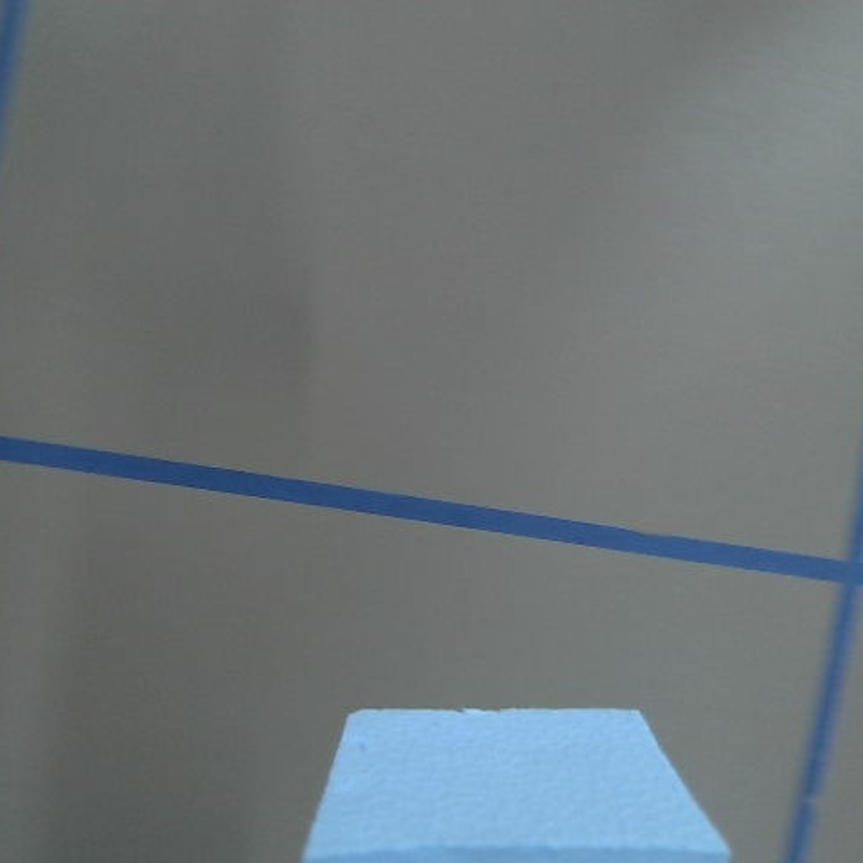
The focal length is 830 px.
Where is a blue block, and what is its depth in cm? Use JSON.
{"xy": [432, 786], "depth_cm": 12.1}
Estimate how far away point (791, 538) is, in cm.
37.0
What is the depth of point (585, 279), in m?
0.362
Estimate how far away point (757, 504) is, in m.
0.369
